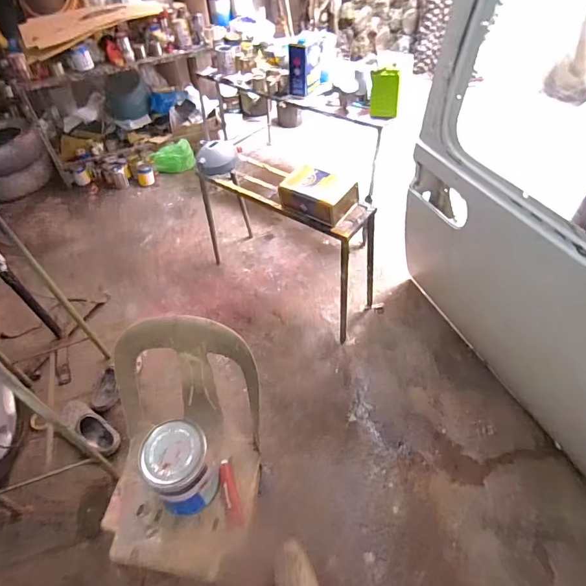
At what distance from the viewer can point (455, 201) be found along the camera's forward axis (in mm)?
1379

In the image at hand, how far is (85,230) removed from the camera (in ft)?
7.70

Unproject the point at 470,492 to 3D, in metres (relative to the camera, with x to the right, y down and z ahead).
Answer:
(0.580, 0.650, 1.421)

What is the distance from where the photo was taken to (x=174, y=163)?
2591mm

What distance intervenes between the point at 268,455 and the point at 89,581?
64.8 cm

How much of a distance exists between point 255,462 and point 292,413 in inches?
20.16

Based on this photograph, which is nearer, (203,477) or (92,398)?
(203,477)

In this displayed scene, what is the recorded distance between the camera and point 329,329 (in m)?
1.82

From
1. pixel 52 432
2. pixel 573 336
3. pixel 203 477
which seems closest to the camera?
pixel 203 477

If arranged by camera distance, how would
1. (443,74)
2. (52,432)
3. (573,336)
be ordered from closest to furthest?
(443,74) → (52,432) → (573,336)

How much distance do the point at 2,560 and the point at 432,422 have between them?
151.9 centimetres

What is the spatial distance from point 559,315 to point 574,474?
1.791 ft

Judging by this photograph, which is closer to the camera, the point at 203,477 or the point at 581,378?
the point at 203,477

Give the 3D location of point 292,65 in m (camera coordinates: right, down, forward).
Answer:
(-0.005, -1.059, 1.788)

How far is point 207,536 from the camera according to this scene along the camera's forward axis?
3.379 ft

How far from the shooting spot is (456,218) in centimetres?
141.6

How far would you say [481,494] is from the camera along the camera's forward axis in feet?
4.65

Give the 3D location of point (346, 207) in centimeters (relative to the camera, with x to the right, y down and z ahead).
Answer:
(19.0, -31.8, 144.8)

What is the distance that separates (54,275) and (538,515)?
229.0 cm

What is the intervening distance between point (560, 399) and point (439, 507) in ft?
2.41

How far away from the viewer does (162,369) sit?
5.851 feet

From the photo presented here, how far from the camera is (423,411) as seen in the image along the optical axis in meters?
1.59
